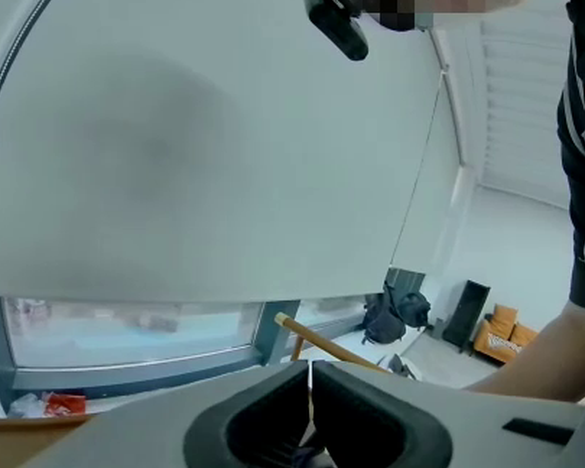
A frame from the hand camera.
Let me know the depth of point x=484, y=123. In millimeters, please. It's about 2272 millimeters away.
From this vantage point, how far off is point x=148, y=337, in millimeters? Maybe 687 millimeters.
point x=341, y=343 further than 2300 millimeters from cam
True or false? False
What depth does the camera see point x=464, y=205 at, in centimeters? Looks like 281 centimeters.
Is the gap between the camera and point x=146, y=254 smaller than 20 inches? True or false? True
